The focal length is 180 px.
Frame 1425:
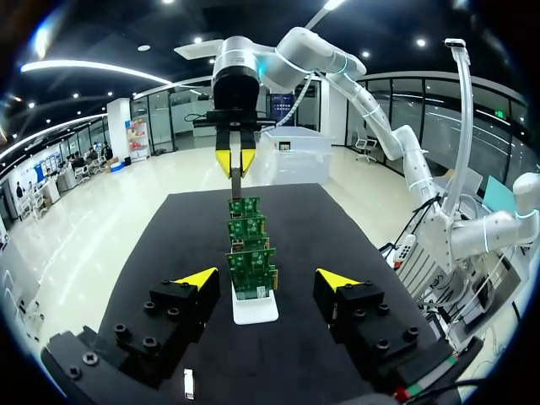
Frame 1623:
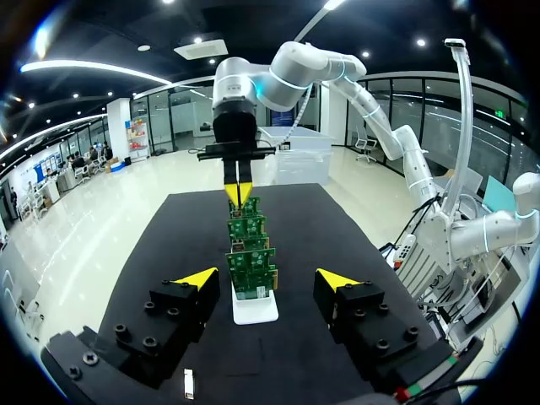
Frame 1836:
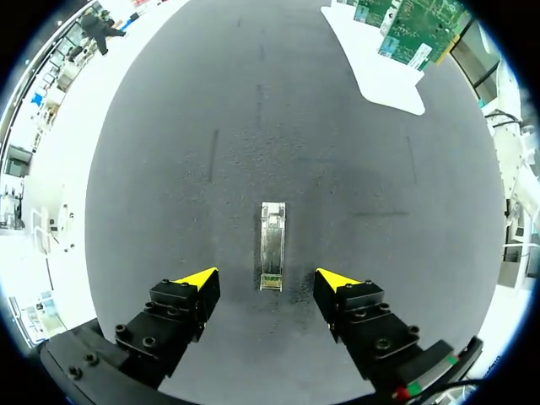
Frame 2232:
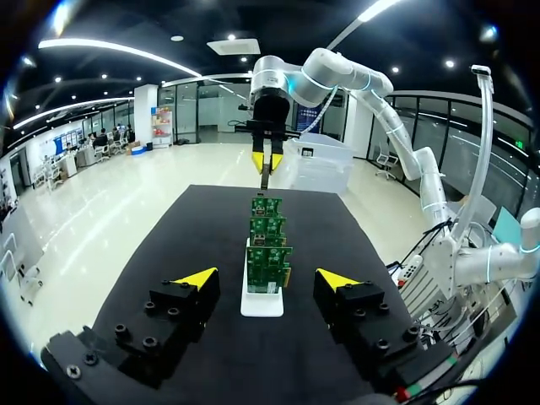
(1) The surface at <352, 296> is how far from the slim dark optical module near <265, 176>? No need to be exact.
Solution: 0.3 meters
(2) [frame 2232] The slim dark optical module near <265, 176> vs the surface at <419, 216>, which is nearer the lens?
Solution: the slim dark optical module near <265, 176>
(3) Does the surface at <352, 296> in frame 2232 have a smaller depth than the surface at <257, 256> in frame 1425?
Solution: yes
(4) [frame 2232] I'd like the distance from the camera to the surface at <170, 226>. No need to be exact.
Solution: 0.5 meters
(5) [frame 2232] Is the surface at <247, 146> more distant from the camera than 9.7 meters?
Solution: no
